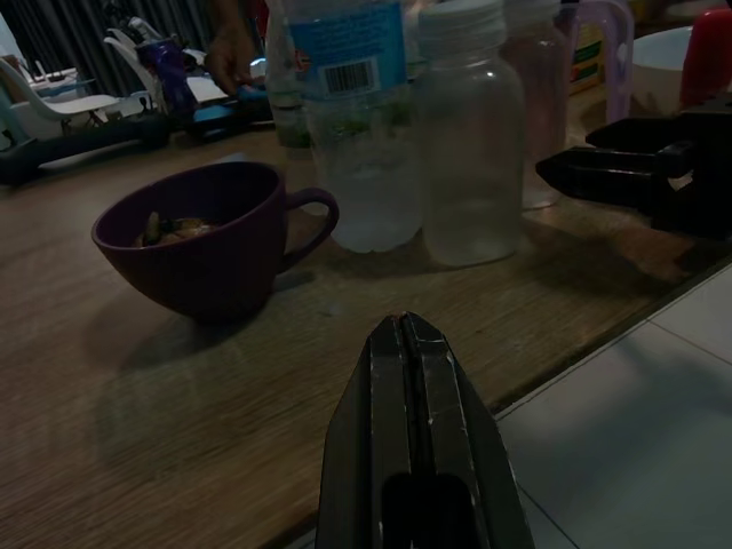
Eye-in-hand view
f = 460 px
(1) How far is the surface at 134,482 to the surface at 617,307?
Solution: Close to 18 centimetres.
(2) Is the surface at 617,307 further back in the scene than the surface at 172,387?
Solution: No
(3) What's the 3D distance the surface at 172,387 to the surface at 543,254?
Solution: I get 20 centimetres.
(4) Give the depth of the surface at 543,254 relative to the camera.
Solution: Maybe 24 centimetres.
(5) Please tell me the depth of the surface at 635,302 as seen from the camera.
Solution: 15 centimetres from the camera.
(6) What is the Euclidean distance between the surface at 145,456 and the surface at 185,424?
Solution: approx 2 centimetres
